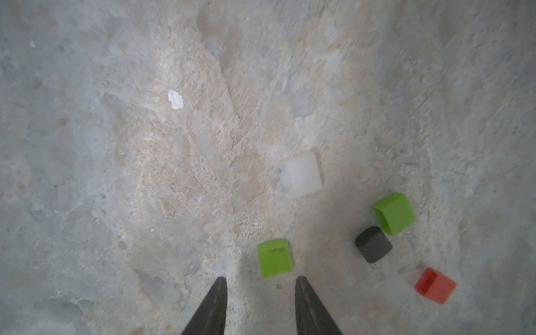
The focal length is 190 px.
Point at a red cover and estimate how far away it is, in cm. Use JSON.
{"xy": [435, 285], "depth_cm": 12.1}
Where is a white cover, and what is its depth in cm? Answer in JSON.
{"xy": [301, 176], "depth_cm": 10.3}
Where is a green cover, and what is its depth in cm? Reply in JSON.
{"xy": [273, 258], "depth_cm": 10.9}
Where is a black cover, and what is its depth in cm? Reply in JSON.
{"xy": [373, 244], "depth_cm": 11.3}
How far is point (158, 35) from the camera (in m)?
0.093
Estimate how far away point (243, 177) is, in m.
0.109
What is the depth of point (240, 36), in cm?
9.6
